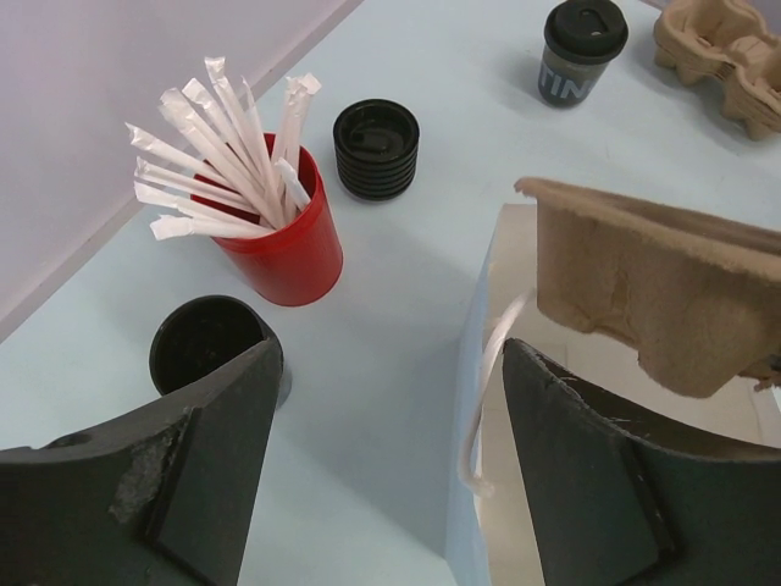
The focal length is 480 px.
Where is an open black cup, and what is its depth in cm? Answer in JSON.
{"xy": [201, 343], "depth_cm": 40.0}
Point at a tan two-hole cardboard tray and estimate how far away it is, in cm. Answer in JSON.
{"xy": [659, 294], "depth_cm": 12.2}
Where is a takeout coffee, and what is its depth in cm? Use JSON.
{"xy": [585, 50], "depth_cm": 50.1}
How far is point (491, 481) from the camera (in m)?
0.445
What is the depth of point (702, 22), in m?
0.588
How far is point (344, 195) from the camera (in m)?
0.556
